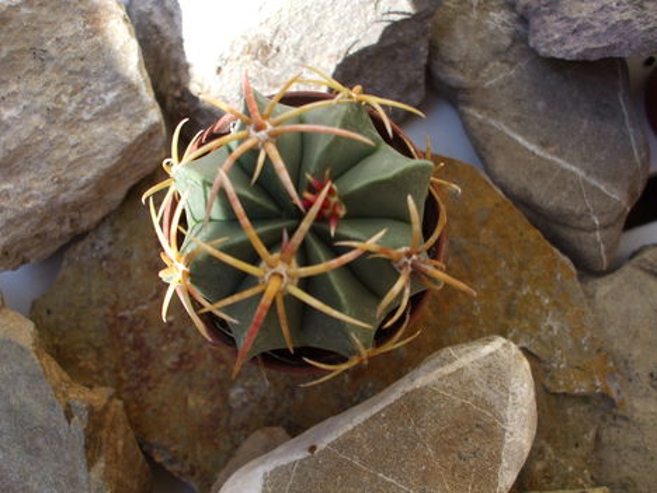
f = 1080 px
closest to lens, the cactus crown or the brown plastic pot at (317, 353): cactus crown
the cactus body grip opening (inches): 2.0
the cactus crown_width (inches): 2.8
